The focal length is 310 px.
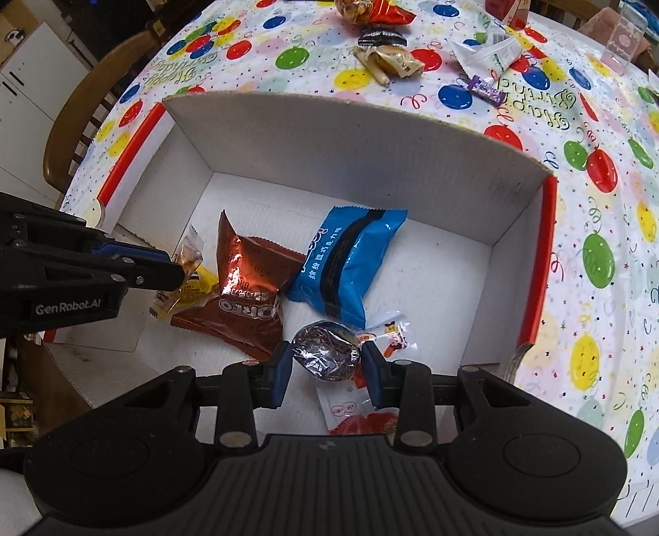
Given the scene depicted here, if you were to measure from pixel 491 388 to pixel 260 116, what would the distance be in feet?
0.67

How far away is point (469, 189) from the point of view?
0.18 metres

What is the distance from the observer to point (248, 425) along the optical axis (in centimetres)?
6.1

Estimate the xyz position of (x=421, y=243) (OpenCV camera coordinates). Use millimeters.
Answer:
(75, -25, 237)

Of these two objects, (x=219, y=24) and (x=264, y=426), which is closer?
(x=264, y=426)

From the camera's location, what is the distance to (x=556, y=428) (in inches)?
1.93

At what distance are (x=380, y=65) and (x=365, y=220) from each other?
20.6cm

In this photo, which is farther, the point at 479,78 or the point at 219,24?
the point at 219,24

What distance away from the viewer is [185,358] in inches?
9.57

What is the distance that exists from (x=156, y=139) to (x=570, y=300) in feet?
1.20

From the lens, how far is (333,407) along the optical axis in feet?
0.60

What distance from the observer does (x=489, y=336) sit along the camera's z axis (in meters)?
0.16

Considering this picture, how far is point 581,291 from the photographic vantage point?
7.92 inches

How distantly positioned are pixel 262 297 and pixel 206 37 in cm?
50.4

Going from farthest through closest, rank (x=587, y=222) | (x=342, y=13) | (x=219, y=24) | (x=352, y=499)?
1. (x=219, y=24)
2. (x=342, y=13)
3. (x=587, y=222)
4. (x=352, y=499)

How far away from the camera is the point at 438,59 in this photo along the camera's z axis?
292 millimetres

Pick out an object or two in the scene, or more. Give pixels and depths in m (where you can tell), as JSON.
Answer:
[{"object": "clear-and-red sachet", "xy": [363, 407]}, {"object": "glossy brown Oreo packet", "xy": [243, 297], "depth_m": 0.192}, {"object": "white cardboard box", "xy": [338, 136], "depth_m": 0.183}, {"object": "smooth blue biscuit packet", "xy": [346, 264], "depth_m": 0.199}, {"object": "round foil-wrapped chocolate", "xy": [325, 351], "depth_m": 0.137}]

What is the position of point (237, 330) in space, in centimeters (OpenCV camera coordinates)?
(-6.0, 3.8, 20.2)
